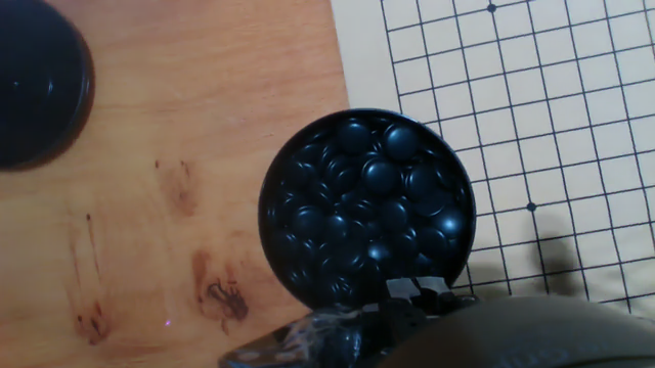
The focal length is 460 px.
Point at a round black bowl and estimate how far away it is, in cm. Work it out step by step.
Location: (366, 202)
Opposite edges: (259, 230), (469, 181)
Size in pixels = √((469 - 259)² + (230 - 181)²) = 216 px
Actual size ≈ 12.7 cm
Distance from the camera = focal length × actual size / size in pixels = 460 × 12.7 / 216 = 27.0 cm
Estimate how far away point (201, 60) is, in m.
0.337
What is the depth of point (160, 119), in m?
0.340
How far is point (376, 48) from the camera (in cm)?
32.2
